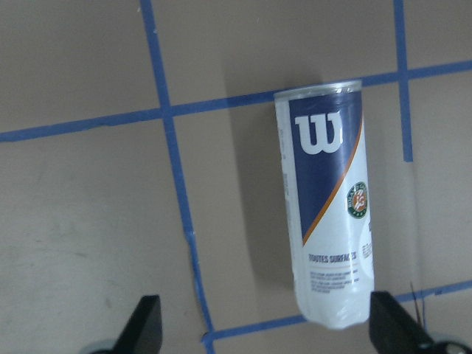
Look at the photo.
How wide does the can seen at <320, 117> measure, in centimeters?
7 cm.
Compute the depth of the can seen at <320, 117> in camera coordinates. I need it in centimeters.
27 cm.
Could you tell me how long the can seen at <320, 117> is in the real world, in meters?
0.21 m.
